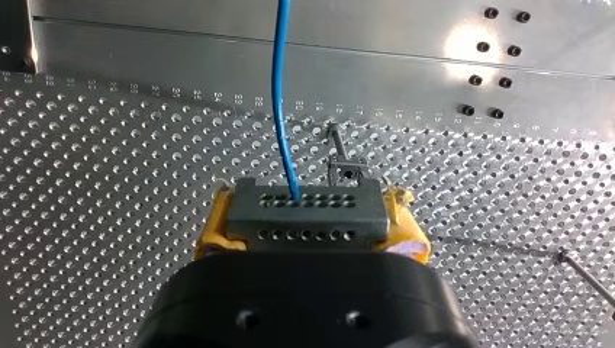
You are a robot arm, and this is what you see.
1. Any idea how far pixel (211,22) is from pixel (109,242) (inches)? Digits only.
10.9
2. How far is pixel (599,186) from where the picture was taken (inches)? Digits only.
19.0
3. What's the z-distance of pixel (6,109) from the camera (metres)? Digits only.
0.452
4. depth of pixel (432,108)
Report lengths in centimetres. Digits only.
45.3
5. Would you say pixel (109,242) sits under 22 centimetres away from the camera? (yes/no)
No
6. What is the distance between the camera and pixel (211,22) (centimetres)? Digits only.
42.2
